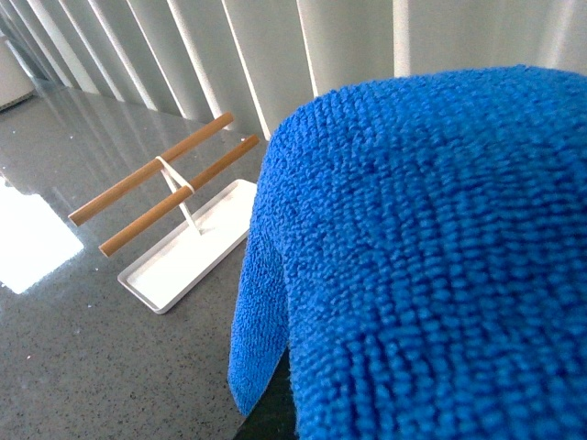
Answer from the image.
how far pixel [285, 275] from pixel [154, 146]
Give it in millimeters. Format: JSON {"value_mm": 765}
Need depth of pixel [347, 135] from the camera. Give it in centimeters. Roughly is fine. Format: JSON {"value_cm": 7}
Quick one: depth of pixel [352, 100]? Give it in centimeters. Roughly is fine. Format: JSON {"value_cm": 7}
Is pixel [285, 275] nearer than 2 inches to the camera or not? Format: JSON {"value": false}
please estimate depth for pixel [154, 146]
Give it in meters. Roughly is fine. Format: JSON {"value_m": 0.76}
